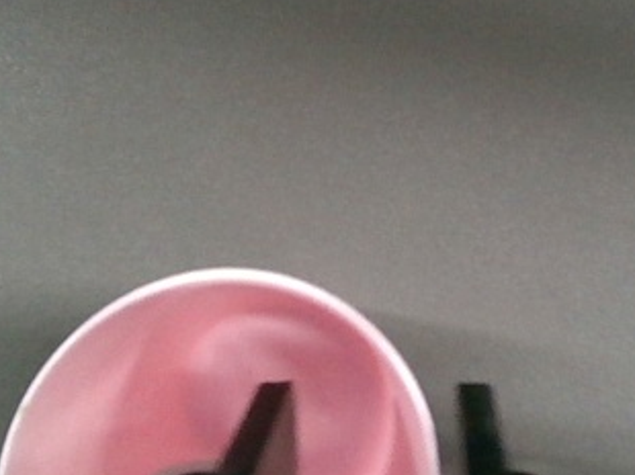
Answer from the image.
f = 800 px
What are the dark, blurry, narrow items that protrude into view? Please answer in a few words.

Most likely gripper fingers

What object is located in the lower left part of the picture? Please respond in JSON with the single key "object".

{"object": "cup or bowl"}

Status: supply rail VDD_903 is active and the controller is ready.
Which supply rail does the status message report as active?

The status message reports that supply rail VDD_903 is active.

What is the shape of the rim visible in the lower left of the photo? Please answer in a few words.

Round, like a circle

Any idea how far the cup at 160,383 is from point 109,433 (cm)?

1.9 centimetres

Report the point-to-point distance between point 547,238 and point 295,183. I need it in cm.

7.3 centimetres

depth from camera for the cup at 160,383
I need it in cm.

18.7 centimetres

